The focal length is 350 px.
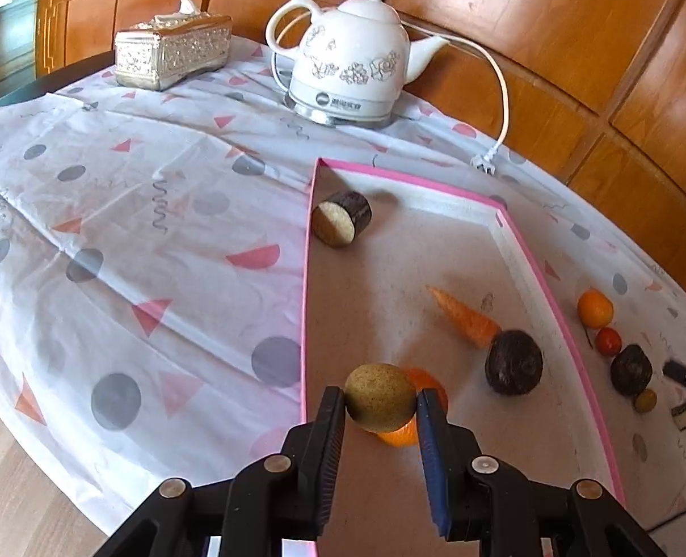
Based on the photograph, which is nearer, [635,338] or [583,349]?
[583,349]

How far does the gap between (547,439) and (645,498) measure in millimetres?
141

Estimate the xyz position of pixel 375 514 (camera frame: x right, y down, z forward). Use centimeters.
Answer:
(1.3, 11.0, 13.6)

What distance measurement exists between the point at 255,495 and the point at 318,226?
0.199m

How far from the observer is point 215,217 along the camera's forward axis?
25.0 cm

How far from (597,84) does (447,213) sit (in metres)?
0.354

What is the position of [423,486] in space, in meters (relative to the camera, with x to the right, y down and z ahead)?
(0.039, 0.105, 0.150)

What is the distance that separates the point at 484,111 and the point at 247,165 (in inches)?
14.94

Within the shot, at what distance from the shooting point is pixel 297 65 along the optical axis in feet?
1.270

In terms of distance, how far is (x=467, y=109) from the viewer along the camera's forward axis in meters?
0.478

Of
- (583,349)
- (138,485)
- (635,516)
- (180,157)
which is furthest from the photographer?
(180,157)

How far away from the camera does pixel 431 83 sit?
477mm

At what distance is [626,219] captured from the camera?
441 millimetres

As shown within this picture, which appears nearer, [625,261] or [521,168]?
[625,261]

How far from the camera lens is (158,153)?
290mm

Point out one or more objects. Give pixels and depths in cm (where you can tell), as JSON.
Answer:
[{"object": "white kettle", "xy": [350, 67], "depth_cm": 35.8}, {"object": "dark round fruit", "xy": [513, 363], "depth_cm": 18.7}, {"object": "round tan-green fruit", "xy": [380, 397], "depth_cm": 10.7}, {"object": "carrot", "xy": [464, 316], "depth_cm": 21.2}, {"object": "tissue box", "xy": [173, 47], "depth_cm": 37.2}, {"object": "orange", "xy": [409, 430]}]

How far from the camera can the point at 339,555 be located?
11.9 cm

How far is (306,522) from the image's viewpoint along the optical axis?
0.059m
